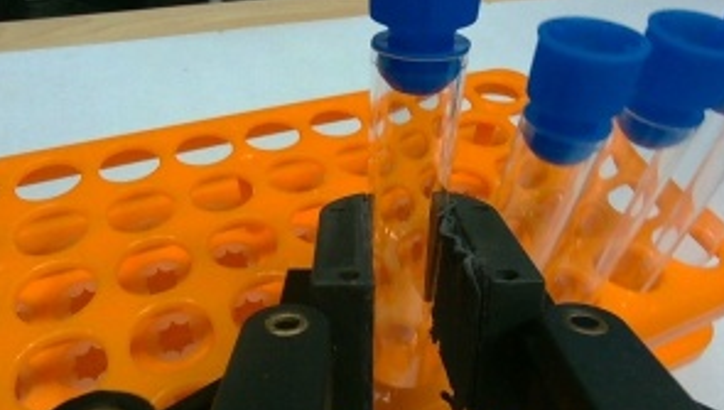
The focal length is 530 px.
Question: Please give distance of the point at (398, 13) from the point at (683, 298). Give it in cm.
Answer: ~11.3 centimeters

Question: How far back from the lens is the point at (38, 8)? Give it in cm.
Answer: ~173.8 centimeters

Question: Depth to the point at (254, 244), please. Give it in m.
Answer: ~0.142 meters

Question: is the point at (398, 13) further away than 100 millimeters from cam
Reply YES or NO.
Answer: NO

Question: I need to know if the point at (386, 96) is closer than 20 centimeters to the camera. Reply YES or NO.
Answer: YES

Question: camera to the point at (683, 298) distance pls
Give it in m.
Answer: ~0.134 meters

